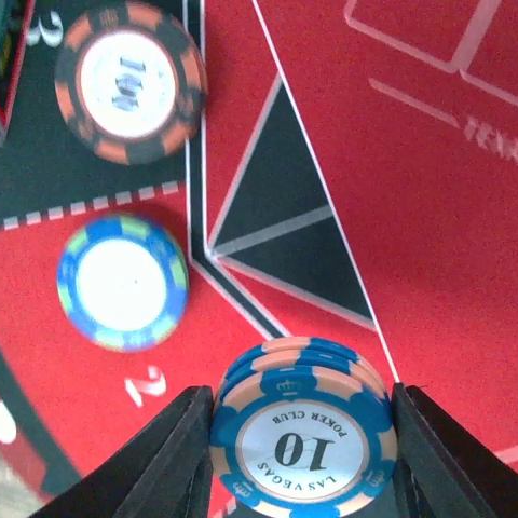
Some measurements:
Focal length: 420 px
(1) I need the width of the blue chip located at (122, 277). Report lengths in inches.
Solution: 1.6
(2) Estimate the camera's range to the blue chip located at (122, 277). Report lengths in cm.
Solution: 12.6
